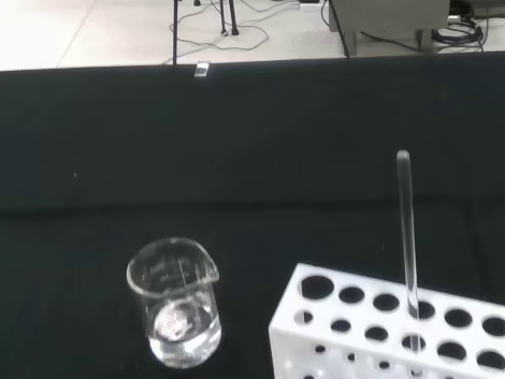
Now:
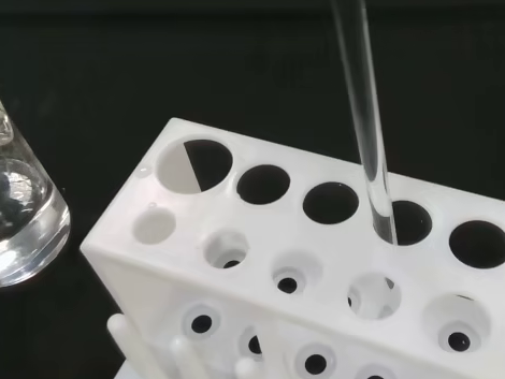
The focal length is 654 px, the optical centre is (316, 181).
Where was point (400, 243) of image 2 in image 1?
[420, 319]
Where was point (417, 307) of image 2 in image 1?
[433, 346]
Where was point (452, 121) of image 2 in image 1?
[433, 262]
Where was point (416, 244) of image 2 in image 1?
[428, 318]
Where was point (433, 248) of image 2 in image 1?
[437, 320]
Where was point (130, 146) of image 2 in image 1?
[246, 283]
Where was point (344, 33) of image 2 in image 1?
[405, 231]
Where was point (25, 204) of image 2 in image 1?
[210, 315]
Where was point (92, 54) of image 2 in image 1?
[210, 228]
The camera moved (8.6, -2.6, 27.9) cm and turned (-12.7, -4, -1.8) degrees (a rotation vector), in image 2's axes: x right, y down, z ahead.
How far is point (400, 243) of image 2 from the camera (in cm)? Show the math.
Match in image 1: (420, 319)
Lens distortion: small
Corrected for the turn = (420, 319) rotated by (12.7, 4, 1.8) degrees = (463, 177)
Disparity in y = 177 − 243 = -66 px
Pixels from centre = 177 − 181 = -4 px
Depth = (focal length × move down − pixels from centre × move ahead) / disparity = (654 × (-2.6) − (-4) × 27.9) / (-66) = (-1700.4 − (-111.6)) / (-66) = -1588.8 / (-66) = 24.1 cm
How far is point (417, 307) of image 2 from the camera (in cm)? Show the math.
Match in image 1: (433, 346)
Lens distortion: small
Corrected for the turn = (433, 346) rotated by (12.7, 4, 1.8) degrees = (474, 203)
Disparity in y = 203 − 307 = -104 px
Pixels from centre = 203 − 181 = 22 px
Depth = (focal length × move down − pixels from centre × move ahead) / disparity = (654 × (-2.6) − 22 × 27.9) / (-104) = (-1700.4 − 613.8) / (-104) = -2314.2 / (-104) = 22.3 cm
